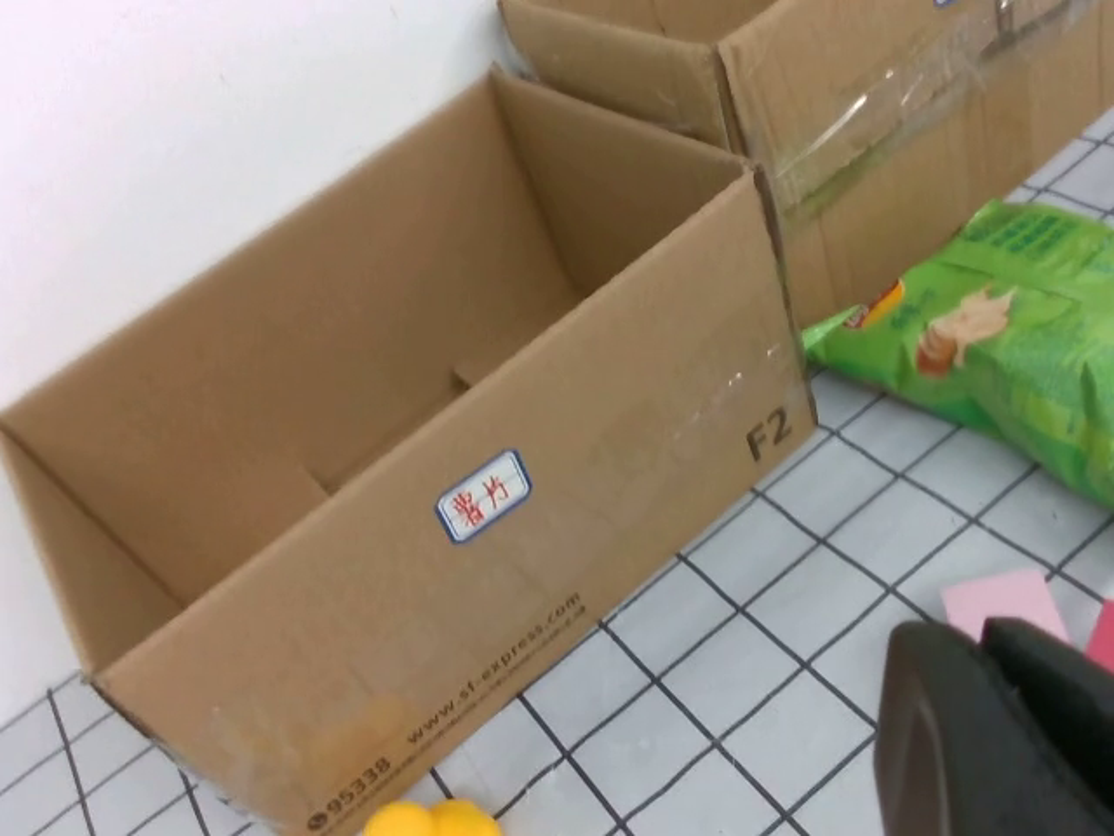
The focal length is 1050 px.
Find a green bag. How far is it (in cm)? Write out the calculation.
Position in the image: (993, 335)
Edge pixels: (958, 421), (1060, 212)
Size in the image = √((1060 - 958)² + (421 - 212)²) = 233 px
Actual size ≈ 11.0 cm
Depth = focal length · actual size / size in the image = 1050 · 11.0 / 233 = 49.6 cm
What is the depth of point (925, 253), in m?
0.564
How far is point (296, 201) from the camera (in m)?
0.549
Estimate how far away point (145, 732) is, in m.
0.360
